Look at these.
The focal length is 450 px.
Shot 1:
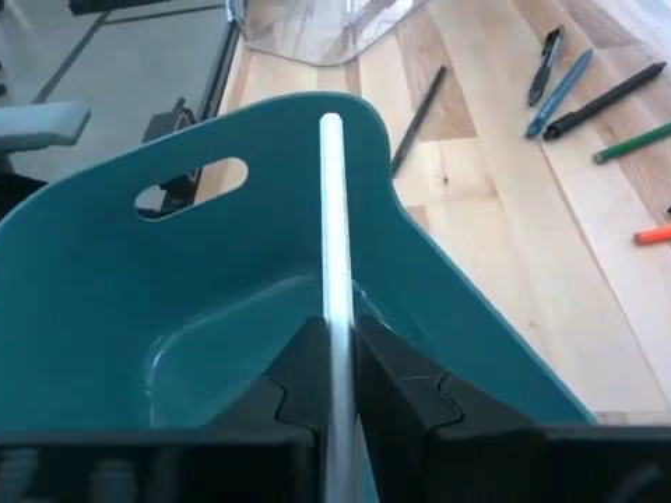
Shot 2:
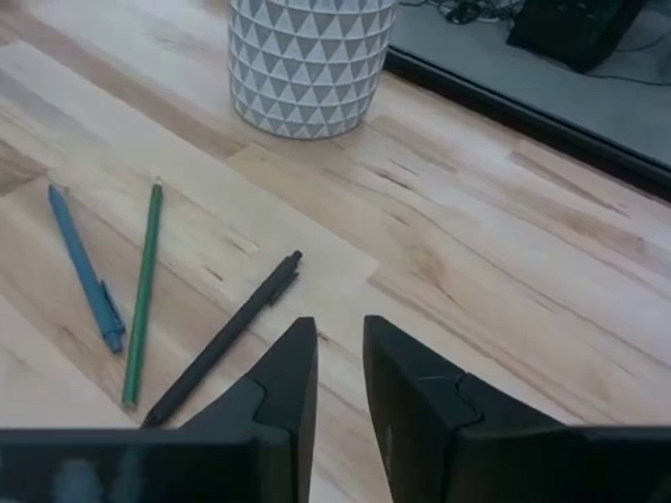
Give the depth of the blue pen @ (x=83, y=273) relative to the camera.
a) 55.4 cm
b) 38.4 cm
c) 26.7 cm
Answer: c
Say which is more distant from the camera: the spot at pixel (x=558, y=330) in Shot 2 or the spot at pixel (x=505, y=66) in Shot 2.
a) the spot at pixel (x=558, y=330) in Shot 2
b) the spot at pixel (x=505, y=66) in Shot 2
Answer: b
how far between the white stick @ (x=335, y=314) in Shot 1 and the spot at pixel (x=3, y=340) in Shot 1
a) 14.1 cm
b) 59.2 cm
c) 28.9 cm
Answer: a
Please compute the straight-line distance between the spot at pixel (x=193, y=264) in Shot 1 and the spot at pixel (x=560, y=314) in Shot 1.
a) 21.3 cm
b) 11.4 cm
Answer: a
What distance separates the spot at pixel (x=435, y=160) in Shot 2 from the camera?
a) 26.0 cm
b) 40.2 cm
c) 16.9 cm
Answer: b
